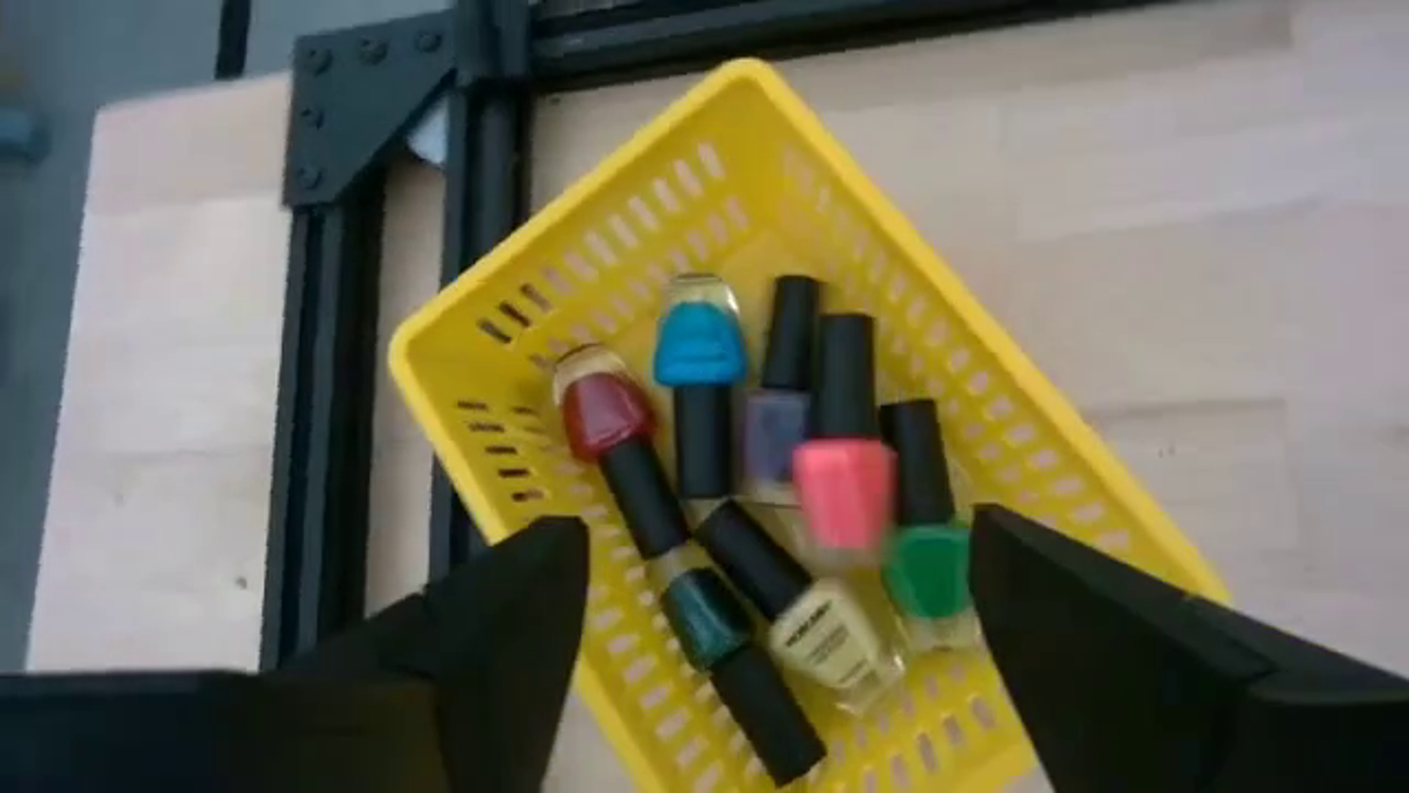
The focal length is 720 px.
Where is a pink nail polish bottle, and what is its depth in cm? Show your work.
Pixel: (842, 490)
Opposite edges: (844, 313), (844, 567)
Apparent span = 567 - 313 = 254 px
Real span ~ 6.4 cm
Distance from the camera = focal length * real span / apparent span = 720 * 6.4 / 254 = 18.1 cm
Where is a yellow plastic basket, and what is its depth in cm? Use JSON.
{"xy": [529, 331], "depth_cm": 18.9}
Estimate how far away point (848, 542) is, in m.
0.172
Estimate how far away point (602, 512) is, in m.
0.198
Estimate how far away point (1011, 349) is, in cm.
13.9
